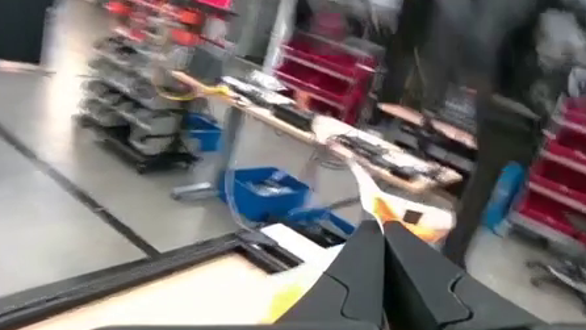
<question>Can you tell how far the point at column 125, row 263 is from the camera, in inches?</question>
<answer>85.4 in</answer>
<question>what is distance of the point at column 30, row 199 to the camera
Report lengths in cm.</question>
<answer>249.2 cm</answer>
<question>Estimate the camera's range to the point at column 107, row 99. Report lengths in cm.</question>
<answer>336.8 cm</answer>
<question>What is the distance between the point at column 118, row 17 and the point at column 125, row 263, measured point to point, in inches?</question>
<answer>81.0 in</answer>
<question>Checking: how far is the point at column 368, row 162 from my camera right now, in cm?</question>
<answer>207.9 cm</answer>
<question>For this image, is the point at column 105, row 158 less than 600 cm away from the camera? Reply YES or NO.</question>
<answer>YES</answer>
